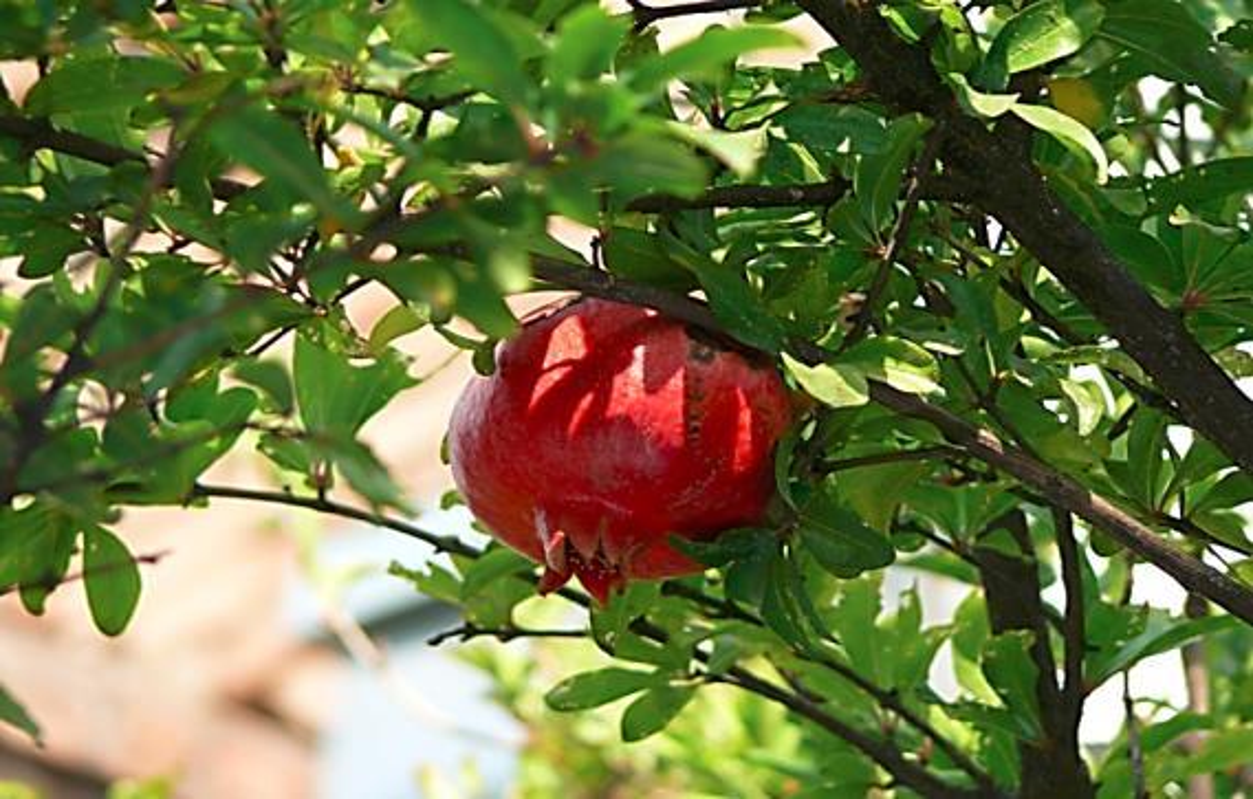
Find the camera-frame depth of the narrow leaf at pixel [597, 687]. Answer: Close to 44.0 inches.
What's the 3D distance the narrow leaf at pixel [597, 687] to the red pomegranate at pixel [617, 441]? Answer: Around 7.9 inches.
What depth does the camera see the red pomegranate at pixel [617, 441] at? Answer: About 36.7 inches from the camera.
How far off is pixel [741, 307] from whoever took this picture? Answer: I'd say 36.3 inches.
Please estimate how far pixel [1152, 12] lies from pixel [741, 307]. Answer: Just about 5.3 inches.
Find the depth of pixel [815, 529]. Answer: That's 37.9 inches.
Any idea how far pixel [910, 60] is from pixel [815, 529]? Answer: About 4.9 inches.
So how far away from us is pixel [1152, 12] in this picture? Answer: The camera is 37.3 inches from pixel [1152, 12].
